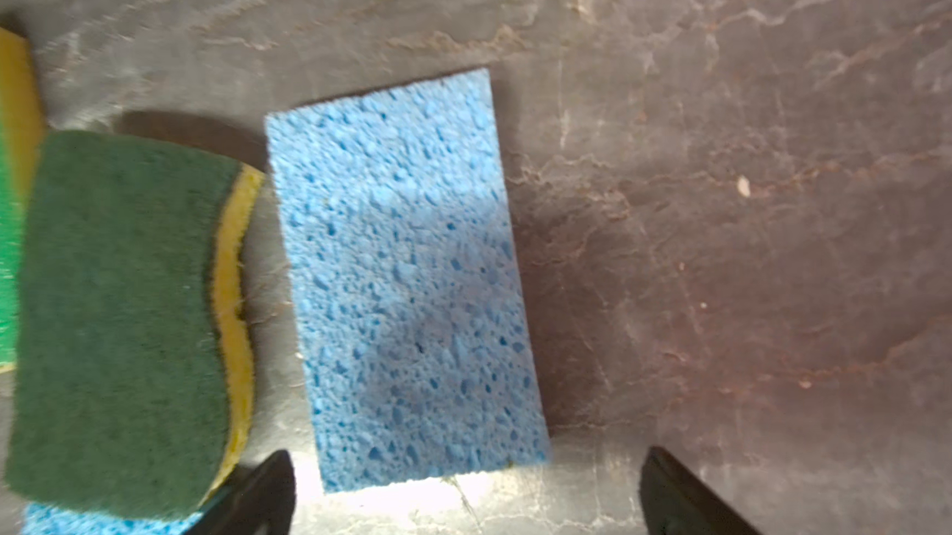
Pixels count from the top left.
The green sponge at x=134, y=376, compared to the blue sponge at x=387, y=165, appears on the left side in the image.
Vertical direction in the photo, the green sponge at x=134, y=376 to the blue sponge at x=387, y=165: up.
